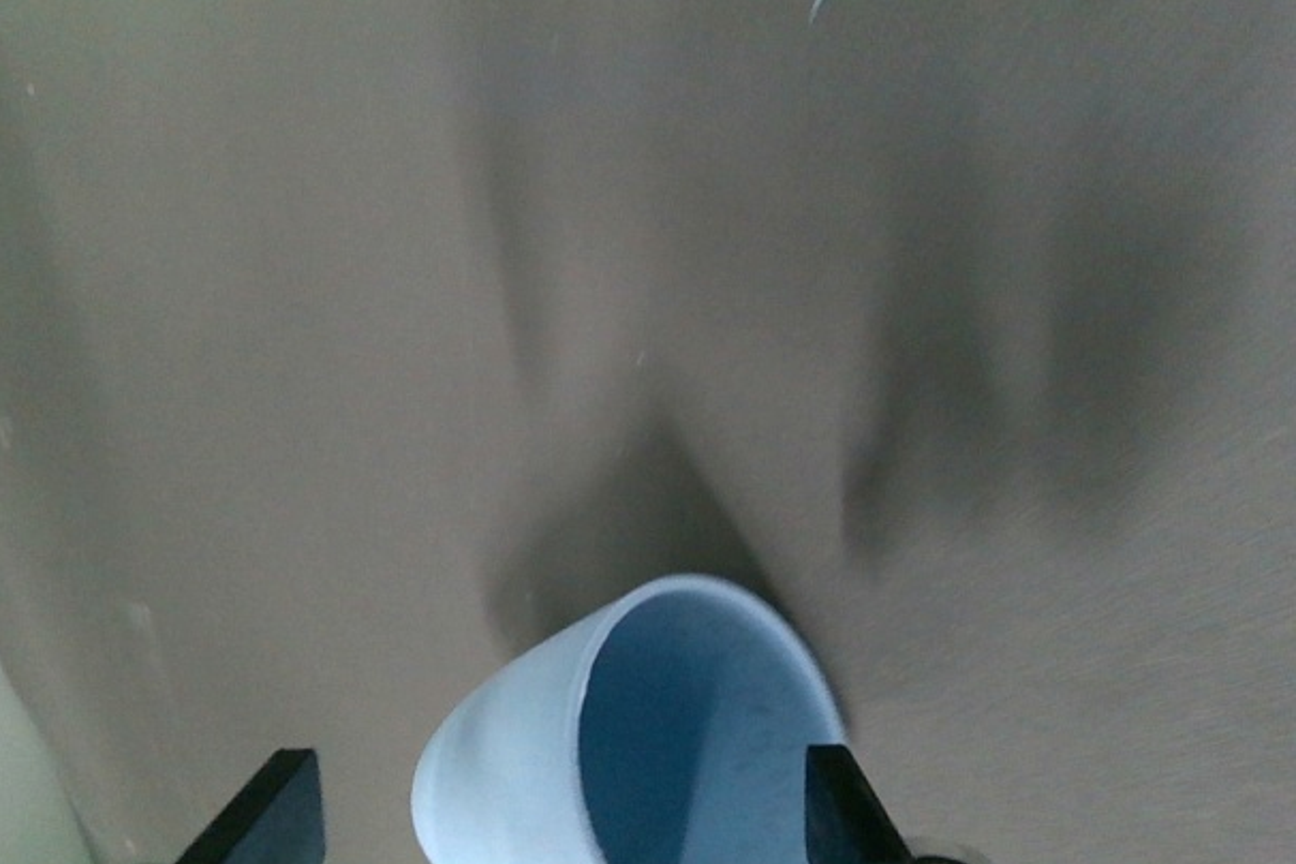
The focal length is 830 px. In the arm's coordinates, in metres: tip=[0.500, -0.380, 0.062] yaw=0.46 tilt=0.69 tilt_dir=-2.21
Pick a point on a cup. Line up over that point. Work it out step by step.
Cup: pixel (548, 788)
Going straight down, the gripper lands at: (566, 799)
Error right in the picture ≈ 0.004 m
Error up in the picture ≈ 0.012 m
Picture right, in the arm's axes = (cos(yaw), sin(yaw)) = (cos(0.46), sin(0.46)) = (0.896, 0.444)
Picture up, in the arm's axes = (-sin(yaw), cos(yaw)) = (-0.444, 0.896)
Move = error right × picture right + error up × picture up = 0.004 × (0.896, 0.444) + 0.012 × (-0.444, 0.896) = (-0.002, 0.013) m
Target = tip + move = (0.500, -0.380) + (-0.002, 0.013) = (0.498, -0.367) m
Length of the move = √((-0.002)² + 0.013²) = 0.013 m
Lined up before moving (within 0.02 m)? 0.013 < 0.02, so yes
